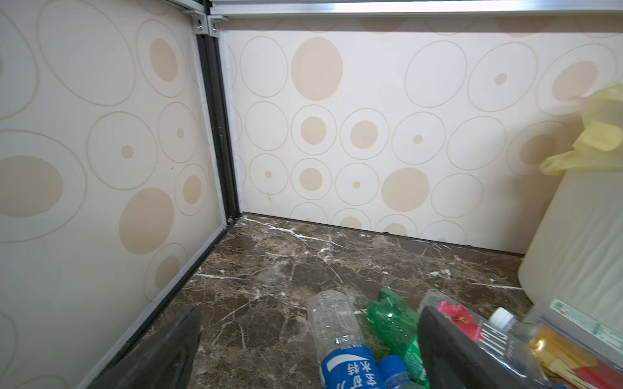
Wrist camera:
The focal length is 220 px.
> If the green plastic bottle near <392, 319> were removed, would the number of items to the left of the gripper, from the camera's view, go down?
No.
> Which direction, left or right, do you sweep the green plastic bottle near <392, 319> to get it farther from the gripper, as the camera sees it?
Right.
